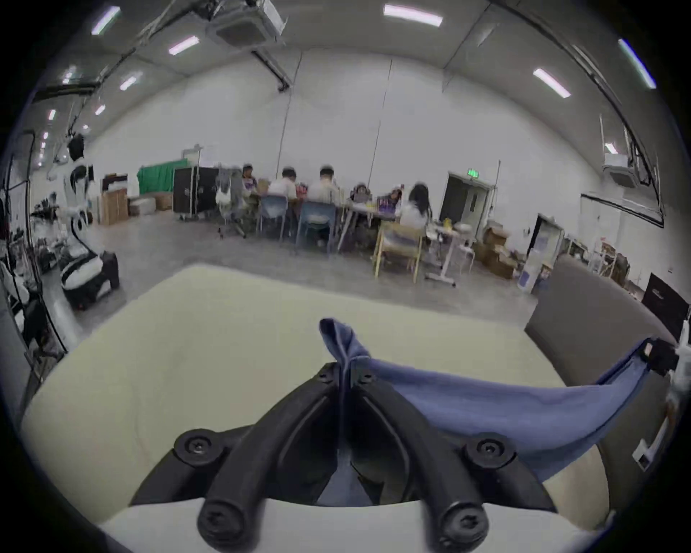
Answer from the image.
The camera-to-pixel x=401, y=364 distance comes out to 0.6 metres.
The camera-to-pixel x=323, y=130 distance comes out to 4.5 metres.
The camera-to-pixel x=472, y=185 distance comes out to 5.3 metres.
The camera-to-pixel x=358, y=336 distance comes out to 0.7 metres.
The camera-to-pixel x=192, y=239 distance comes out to 2.7 metres.
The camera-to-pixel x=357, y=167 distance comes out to 4.9 metres.
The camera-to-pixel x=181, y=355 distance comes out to 0.4 metres.
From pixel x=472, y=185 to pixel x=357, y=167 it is 3.7 metres.
